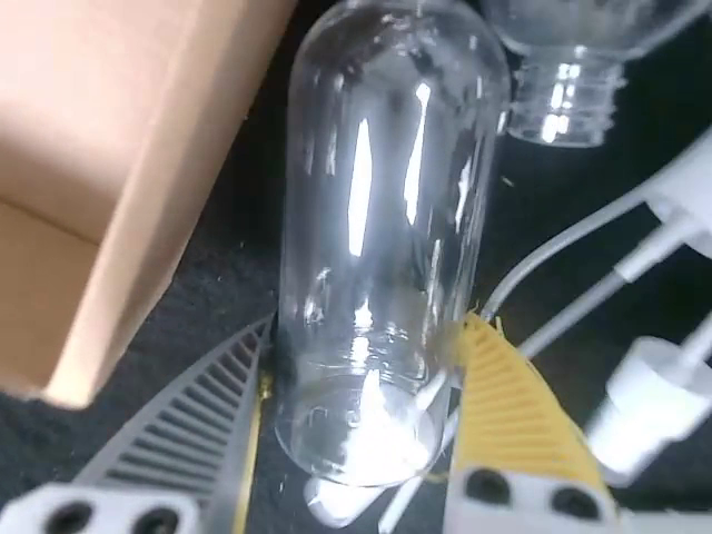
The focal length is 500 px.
(1) What's the depth of point (359, 348) in this frame?
Solution: 4.1 inches
(2) Is point (587, 500) nearer the camera than point (30, 35), or is it the reverse?
Solution: Point (587, 500)
(3) How far are point (288, 487) and point (587, 500) from each other?
Solution: 4.7 inches
